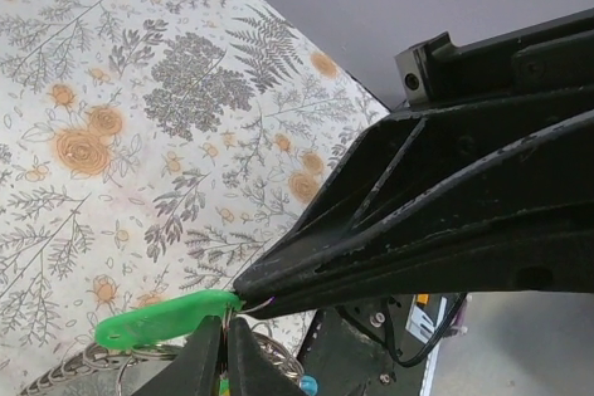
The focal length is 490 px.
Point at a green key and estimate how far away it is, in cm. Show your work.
Position in the image: (173, 318)
Opposite edges: (162, 302), (173, 337)
Size in pixels = sqrt((173 - 162)^2 + (337 - 302)^2) = 37 px
Actual size: about 1.3 cm
Depth = focal length * actual size / size in pixels = 490 * 1.3 / 37 = 17.2 cm
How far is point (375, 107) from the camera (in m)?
0.626
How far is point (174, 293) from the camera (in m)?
0.366
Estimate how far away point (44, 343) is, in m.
0.305
